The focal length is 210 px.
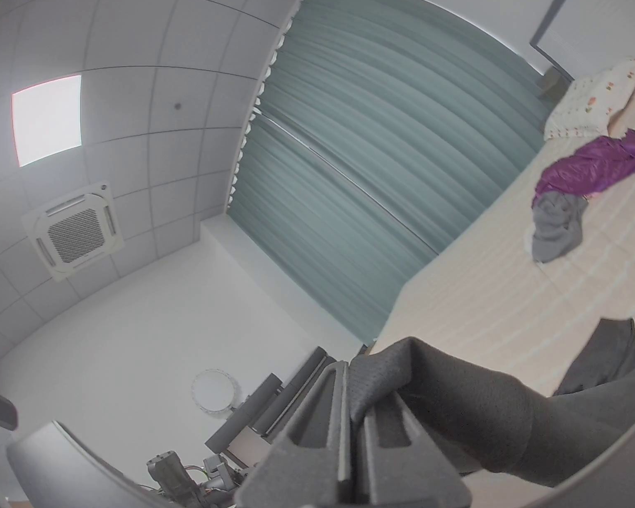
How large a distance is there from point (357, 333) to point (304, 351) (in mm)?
746

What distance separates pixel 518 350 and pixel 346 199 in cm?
189.4

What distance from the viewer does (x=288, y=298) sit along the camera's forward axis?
2806mm

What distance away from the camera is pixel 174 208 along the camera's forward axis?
2.434 meters

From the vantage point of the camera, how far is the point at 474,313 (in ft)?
1.837

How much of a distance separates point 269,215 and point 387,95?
1.931 meters

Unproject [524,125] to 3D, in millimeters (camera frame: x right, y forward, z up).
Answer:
(1437, 947, 936)

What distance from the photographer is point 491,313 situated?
18.97 inches

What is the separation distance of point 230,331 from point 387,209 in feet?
7.587

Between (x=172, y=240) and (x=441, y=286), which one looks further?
(x=172, y=240)

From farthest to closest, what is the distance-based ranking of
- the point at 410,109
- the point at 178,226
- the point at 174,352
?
the point at 178,226 > the point at 174,352 > the point at 410,109

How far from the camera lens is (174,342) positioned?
7.282ft

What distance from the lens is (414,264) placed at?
6.276ft

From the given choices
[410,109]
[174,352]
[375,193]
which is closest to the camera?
[410,109]

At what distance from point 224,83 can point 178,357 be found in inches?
115.74

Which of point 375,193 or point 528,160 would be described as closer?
point 528,160

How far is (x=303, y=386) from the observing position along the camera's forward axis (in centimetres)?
215.0

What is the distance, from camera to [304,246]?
8.616 feet

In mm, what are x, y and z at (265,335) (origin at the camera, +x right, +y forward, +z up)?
(-685, 2671, -1036)

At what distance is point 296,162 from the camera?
2.200 m

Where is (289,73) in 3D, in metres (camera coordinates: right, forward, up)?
(-0.334, 1.793, 1.821)

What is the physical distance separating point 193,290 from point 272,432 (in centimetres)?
196.7

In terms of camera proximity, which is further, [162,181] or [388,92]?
[162,181]
